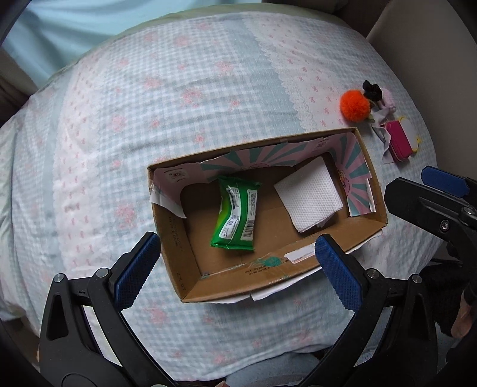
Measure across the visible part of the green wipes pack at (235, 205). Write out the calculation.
True size ≈ 10.8 cm
Edge pixels: (231, 249), (239, 178)
Apparent size = sqrt((239 - 231)^2 + (249 - 178)^2) = 71 px
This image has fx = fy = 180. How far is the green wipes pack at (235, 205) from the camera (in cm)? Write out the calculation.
Depth = focal length * true size / apparent size = 180 * 10.8 / 71 = 27.4 cm
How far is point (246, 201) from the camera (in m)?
0.266
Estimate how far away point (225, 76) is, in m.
0.351
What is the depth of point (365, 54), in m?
0.418
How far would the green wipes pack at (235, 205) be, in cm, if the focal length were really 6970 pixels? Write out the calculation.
Depth = focal length * true size / apparent size = 6970 * 10.8 / 71 = 1060.2 cm
